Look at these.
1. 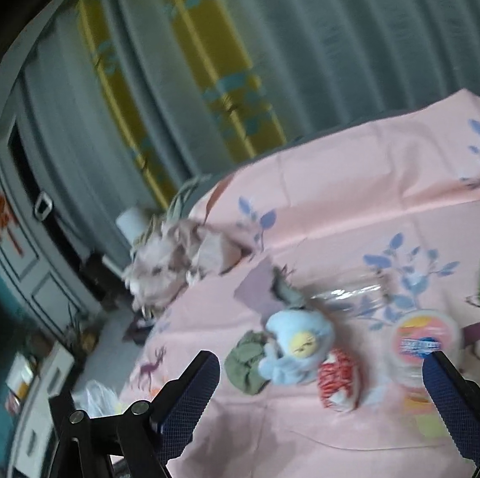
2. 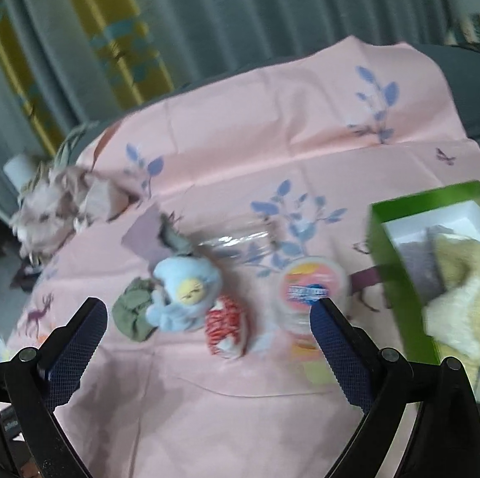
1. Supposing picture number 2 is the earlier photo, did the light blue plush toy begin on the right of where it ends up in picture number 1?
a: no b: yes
a
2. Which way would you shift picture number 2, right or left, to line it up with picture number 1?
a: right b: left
a
